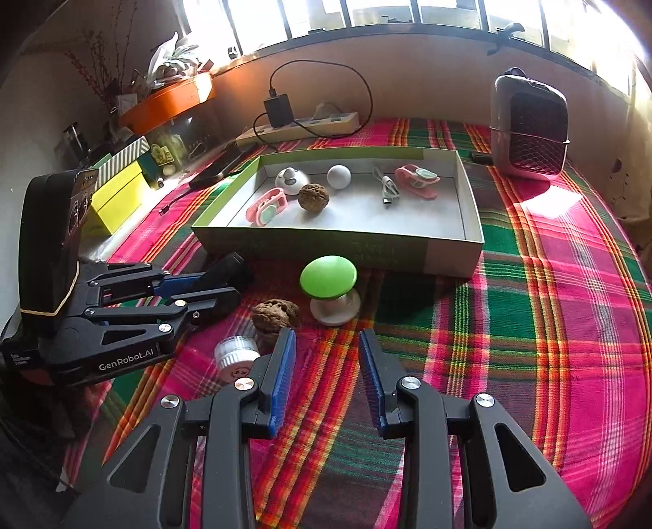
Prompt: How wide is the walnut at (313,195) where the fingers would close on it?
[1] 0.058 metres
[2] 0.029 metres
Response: 2

